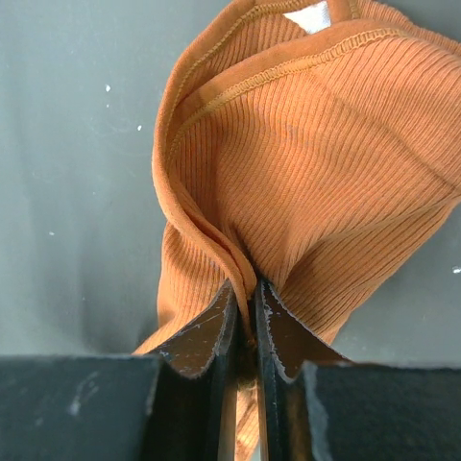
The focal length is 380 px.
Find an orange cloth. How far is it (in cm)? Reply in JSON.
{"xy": [317, 154], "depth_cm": 11.9}
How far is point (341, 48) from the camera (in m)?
0.107
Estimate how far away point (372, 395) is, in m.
0.032
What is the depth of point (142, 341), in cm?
20.0
